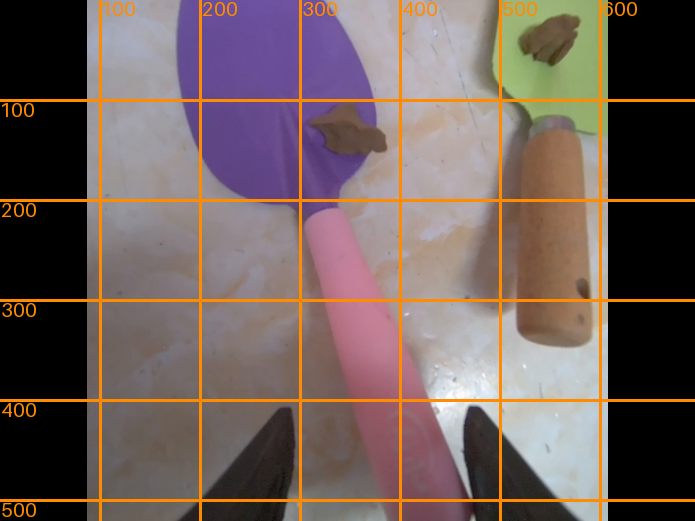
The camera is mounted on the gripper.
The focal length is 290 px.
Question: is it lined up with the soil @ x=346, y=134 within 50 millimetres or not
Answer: no

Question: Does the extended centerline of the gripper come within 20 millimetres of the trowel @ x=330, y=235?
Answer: no

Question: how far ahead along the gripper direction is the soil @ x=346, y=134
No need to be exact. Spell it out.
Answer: sixty-three millimetres

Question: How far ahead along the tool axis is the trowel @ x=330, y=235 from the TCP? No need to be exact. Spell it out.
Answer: thirty-seven millimetres

